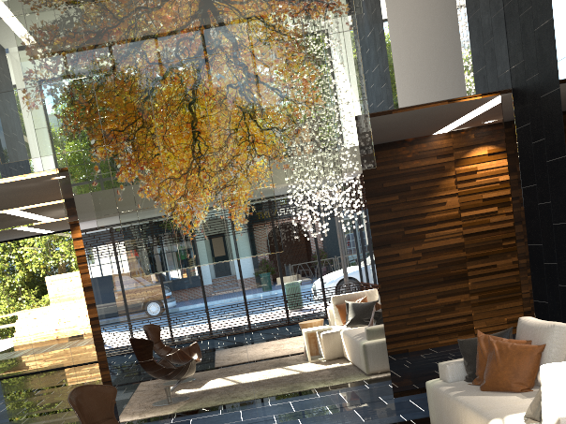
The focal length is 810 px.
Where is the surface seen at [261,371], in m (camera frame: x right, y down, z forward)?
(-0.20, 1.58, 8.06)

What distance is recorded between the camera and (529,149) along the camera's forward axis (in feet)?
26.5

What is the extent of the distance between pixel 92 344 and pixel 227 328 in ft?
31.5

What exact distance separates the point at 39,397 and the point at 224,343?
5964 millimetres

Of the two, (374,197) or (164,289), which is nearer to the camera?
(164,289)

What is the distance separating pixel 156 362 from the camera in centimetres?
798

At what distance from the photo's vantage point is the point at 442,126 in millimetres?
10628

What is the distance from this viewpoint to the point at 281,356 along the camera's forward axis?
26.5 feet

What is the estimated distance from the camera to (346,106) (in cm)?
733

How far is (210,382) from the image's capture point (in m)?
8.01

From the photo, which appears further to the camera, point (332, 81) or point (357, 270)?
point (357, 270)

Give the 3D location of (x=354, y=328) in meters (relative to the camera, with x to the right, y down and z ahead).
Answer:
(0.73, 1.16, 8.15)

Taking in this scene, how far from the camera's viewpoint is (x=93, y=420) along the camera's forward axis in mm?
5950

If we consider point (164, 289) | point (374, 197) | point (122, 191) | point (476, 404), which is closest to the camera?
point (476, 404)

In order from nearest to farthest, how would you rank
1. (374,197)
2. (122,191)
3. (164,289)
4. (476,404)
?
(476,404)
(122,191)
(164,289)
(374,197)

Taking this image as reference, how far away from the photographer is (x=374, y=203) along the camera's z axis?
11192 mm

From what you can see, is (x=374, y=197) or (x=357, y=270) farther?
(x=374, y=197)

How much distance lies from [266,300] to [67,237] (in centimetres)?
984

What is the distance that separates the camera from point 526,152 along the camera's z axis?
8.18 m

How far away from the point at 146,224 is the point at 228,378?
74.5 inches

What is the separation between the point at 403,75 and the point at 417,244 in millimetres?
3436

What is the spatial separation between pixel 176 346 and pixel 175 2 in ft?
10.2

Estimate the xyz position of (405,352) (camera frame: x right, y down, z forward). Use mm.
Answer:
(1697, 1911, 11133)
